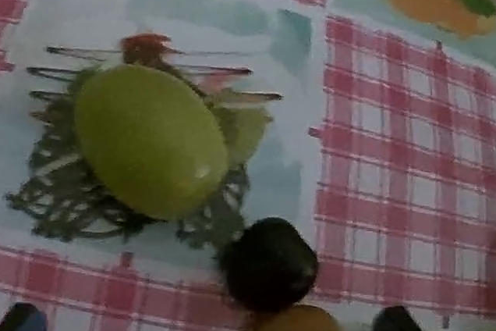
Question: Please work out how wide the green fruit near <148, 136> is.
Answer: around 4.9 cm

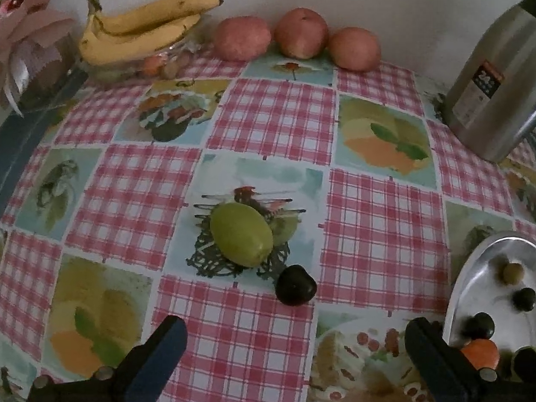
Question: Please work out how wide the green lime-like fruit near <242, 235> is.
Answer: around 3.7 cm

